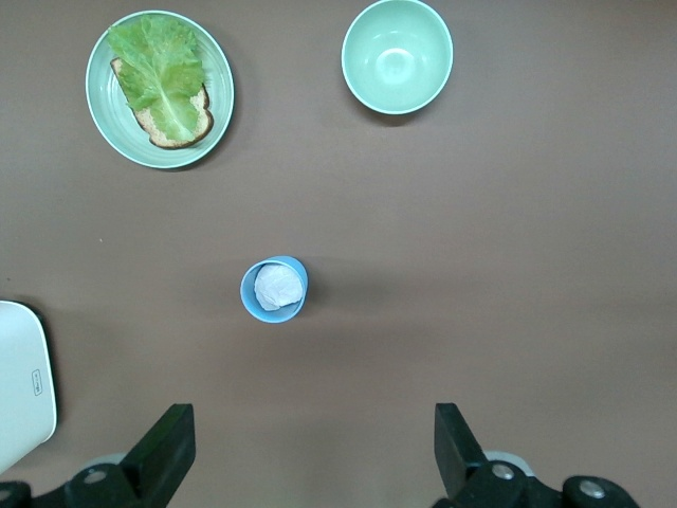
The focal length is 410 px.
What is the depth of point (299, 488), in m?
0.66
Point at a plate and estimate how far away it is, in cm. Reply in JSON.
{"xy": [119, 127], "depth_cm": 56.4}
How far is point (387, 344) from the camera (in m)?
0.61
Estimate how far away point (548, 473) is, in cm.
64.1
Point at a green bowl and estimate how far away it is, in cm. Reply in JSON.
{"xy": [398, 48], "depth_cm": 53.6}
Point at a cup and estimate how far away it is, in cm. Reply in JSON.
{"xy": [286, 312], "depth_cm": 53.5}
